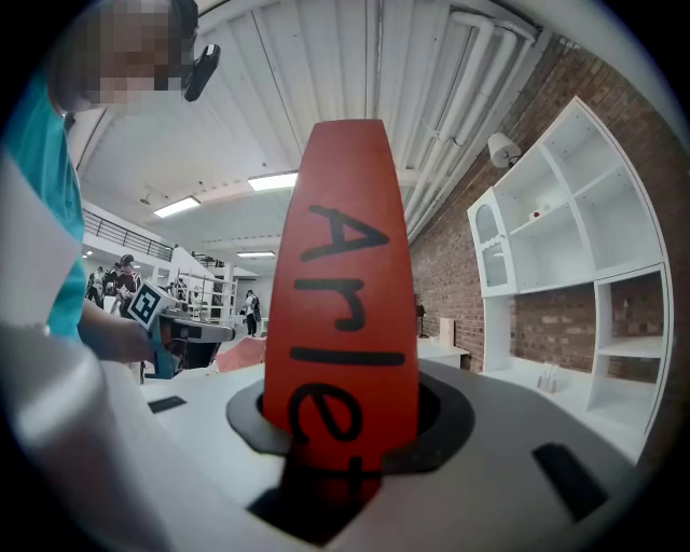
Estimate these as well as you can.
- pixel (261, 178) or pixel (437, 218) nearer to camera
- pixel (261, 178)
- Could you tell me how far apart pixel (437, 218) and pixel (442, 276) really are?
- roughly 0.85 m
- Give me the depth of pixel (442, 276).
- roughly 2.05 m
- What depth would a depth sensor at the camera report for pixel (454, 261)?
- roughly 1.75 m
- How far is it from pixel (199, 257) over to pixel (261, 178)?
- roughly 5.51 m
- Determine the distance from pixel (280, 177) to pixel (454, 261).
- roughly 2.20 m
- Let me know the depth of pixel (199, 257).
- roughly 4.74 m
